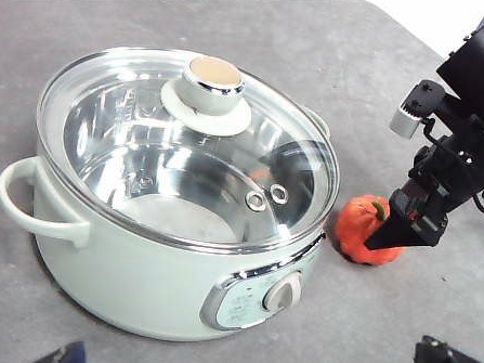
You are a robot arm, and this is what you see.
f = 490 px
Question: The pumpkin doesn't move. Which way, right or left, does the pot at column 142, row 270 need to travel in the image to reach it?
Answer: Right.

Question: Moving the pot at column 142, row 270 so it sits at the pumpkin: farther from the camera, or closer to the camera?
Answer: Farther.

Question: Is the pot at column 142, row 270 too wide to grasp if the fingers open to 41 cm? True or false?
Answer: False.

